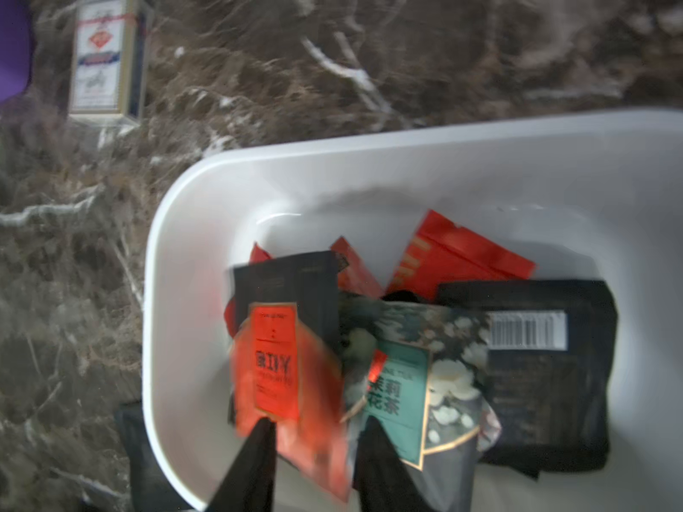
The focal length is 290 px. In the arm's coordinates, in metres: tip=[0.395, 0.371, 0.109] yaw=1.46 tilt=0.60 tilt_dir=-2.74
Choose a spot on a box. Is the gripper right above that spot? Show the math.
Box: pixel (114, 24)
Spot straight below the gripper: (324, 410)
Gap right in the picture ~ -0.182 m
Gap up in the picture ~ 0.225 m
Picture right, in the arm's axes = (cos(yaw), sin(yaw)) = (cos(1.46), sin(1.46)) = (0.111, 0.994)
Picture up, in the arm's axes = (-sin(yaw), cos(yaw)) = (-0.994, 0.111)
Move = gap right * picture right + gap up * picture up = -0.182 * (0.111, 0.994) + 0.225 * (-0.994, 0.111) = (-0.244, -0.156) m
New position = tip + move = (0.395, 0.371) + (-0.244, -0.156) = (0.151, 0.215) m
Length of the move = sqrt((-0.244)**2 + (-0.156)**2) = 0.290 m
Lined up (within 0.02 m)? 0.290 >= 0.02, so no
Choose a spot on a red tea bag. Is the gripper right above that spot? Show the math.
Red tea bag: pixel (447, 254)
Spot straight below the gripper: (324, 410)
Gap right in the picture ~ 0.049 m
Gap up in the picture ~ 0.057 m
Picture right, in the arm's axes = (cos(yaw), sin(yaw)) = (cos(1.46), sin(1.46)) = (0.111, 0.994)
Picture up, in the arm's axes = (-sin(yaw), cos(yaw)) = (-0.994, 0.111)
Move = gap right * picture right + gap up * picture up = 0.049 * (0.111, 0.994) + 0.057 * (-0.994, 0.111) = (-0.051, 0.055) m
New position = tip + move = (0.395, 0.371) + (-0.051, 0.055) = (0.344, 0.426) m
Length of the move = sqrt((-0.051)**2 + 0.055**2) = 0.075 m
Lined up (within 0.02 m)? 0.075 >= 0.02, so no
